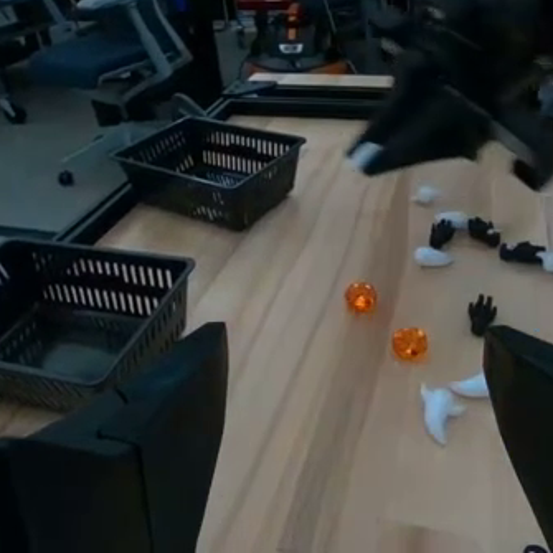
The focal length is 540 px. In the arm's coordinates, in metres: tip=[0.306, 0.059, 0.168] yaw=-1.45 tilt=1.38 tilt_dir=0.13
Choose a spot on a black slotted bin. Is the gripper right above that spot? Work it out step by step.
Black slotted bin: at (58, 314)
Spot straight below the gripper: below the image
Error right in the image ≈ -0.222 m
Error up in the image ≈ 0.232 m
Image right, in the arm's axes = (cos(yaw), sin(yaw)) = (cos(-1.45), sin(-1.45)) = (0.121, -0.993)
Image up, in the arm's axes = (-sin(yaw), cos(yaw)) = (0.993, 0.121)
Move = error right · image right + error up · image up = -0.222 · (0.121, -0.993) + 0.232 · (0.993, 0.121) = (0.204, 0.249) m
Target = tip + move = (0.306, 0.059) + (0.204, 0.249) = (0.510, 0.308) m
Distance to move = √(0.204² + 0.249²) = 0.322 m
Lined up (within 0.02 m)? 0.322 ≥ 0.02, so no
